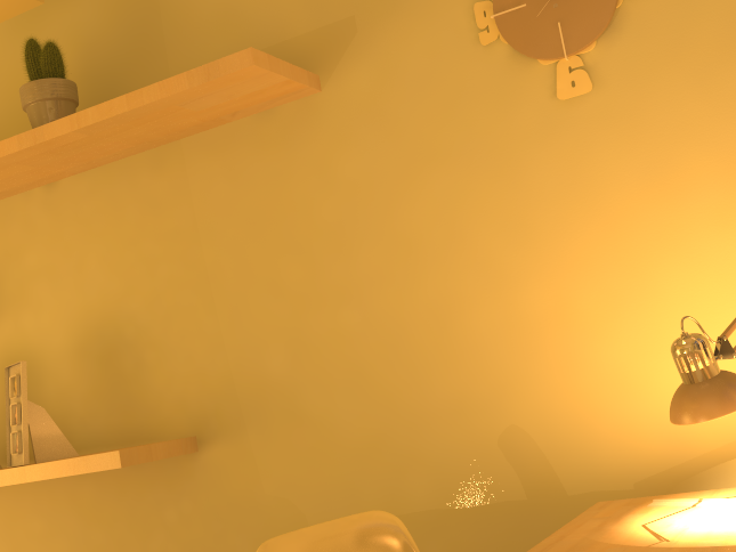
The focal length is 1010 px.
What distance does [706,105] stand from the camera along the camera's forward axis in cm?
204

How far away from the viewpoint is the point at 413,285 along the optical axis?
90.9 inches

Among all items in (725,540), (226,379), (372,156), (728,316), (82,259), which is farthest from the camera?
(82,259)

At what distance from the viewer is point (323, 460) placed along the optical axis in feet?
7.86

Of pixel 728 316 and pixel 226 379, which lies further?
pixel 226 379

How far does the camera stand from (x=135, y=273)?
105 inches

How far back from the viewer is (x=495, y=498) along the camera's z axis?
2209 millimetres

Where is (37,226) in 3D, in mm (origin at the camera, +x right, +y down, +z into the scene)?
(-933, -140, 2821)

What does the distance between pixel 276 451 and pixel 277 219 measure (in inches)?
22.3

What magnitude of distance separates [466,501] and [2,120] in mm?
1714

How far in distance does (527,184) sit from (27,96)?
1263 millimetres

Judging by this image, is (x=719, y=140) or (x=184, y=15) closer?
(x=719, y=140)

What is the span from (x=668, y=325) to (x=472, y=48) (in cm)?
74

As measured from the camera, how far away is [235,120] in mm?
2535

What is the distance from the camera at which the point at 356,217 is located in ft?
7.80

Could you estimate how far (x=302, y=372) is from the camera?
243 centimetres

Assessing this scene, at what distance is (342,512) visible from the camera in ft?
7.78

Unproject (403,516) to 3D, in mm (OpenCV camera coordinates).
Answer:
(80, 547, 2303)

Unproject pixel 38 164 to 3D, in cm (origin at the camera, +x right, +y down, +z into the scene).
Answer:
(-86, -29, 261)

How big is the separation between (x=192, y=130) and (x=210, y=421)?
74 cm

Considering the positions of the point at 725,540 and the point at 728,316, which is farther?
the point at 728,316

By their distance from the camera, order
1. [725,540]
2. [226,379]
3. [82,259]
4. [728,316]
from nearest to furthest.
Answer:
1. [725,540]
2. [728,316]
3. [226,379]
4. [82,259]

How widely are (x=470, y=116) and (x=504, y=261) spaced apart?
0.33m
